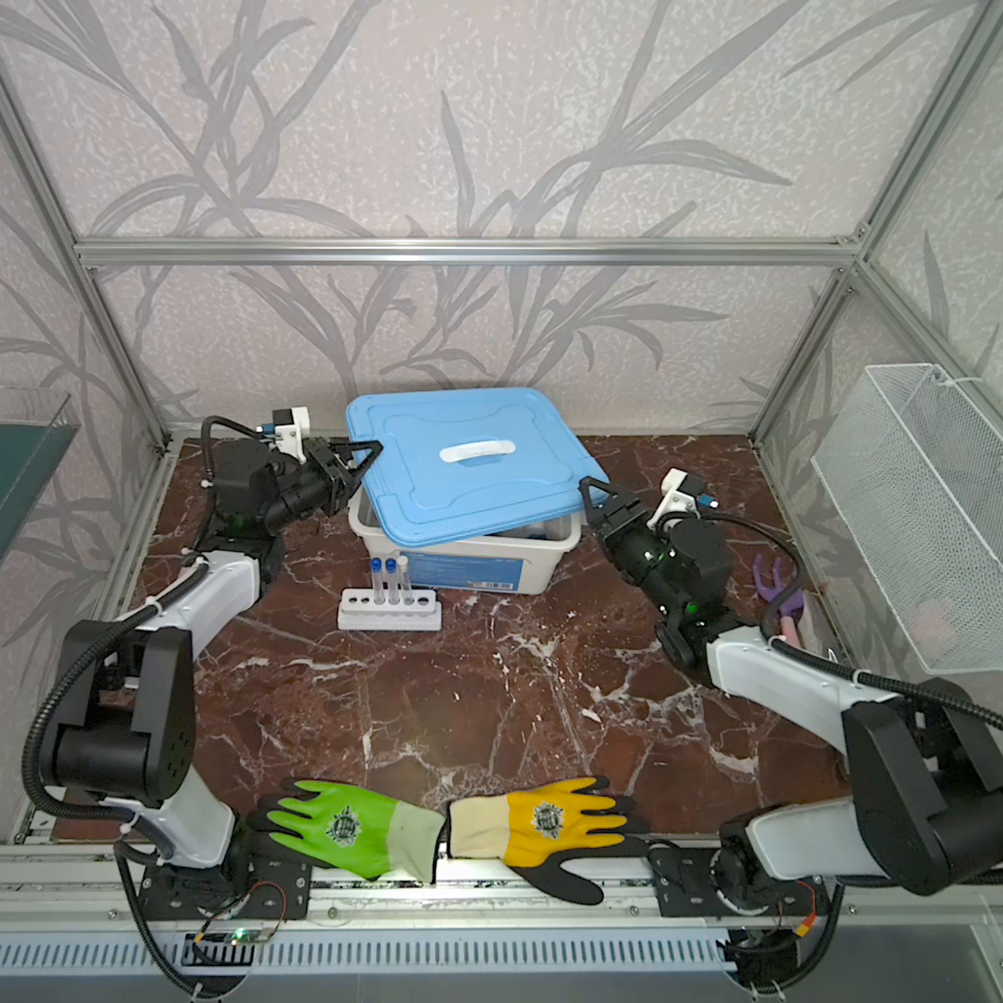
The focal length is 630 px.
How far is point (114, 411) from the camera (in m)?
1.14
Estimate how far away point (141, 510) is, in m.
1.19
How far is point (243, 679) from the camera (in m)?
0.93
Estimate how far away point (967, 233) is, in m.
0.81
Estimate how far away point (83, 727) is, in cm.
47.2
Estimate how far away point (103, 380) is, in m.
1.10
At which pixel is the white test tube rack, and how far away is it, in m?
(362, 610), 0.967 m
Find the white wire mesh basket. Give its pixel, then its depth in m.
(970, 553), 0.650 m
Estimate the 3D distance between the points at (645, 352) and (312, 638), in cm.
77.1
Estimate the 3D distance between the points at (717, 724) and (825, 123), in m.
0.84
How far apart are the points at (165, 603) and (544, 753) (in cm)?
56.2
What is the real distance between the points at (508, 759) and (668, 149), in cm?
87.4
